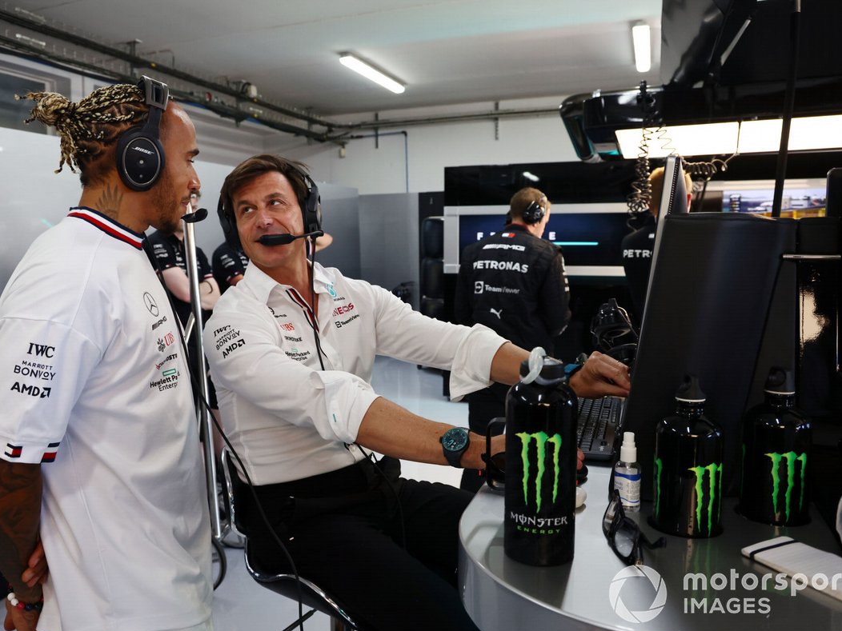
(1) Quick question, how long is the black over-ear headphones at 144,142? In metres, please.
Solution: 0.19 m
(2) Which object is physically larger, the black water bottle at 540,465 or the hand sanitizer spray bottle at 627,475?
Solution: the black water bottle
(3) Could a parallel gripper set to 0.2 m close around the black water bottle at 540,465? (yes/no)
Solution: yes
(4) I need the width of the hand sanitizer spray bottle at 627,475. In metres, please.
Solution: 0.04 m
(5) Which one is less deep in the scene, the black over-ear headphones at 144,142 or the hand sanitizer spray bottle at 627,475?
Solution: the hand sanitizer spray bottle
